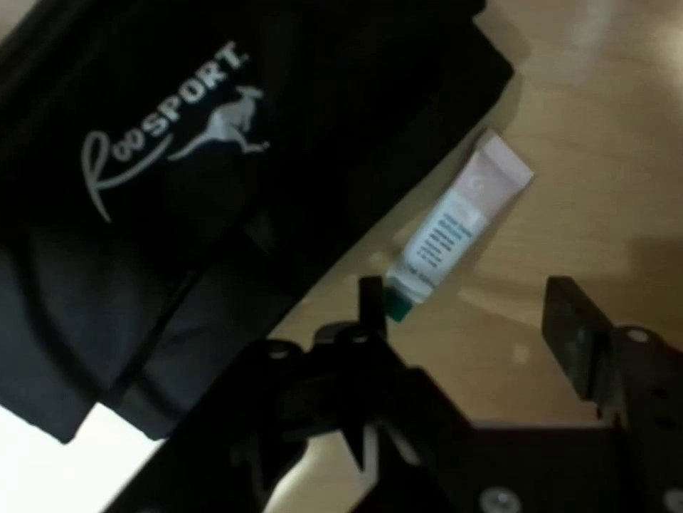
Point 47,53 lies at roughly 5.0 inches from the camera.
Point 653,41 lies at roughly 6.6 inches from the camera.
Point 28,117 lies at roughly 5.2 inches from the camera.
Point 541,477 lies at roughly 3.1 inches from the camera.
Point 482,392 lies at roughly 8.0 inches from the camera.
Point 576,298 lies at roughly 5.8 inches from the camera.
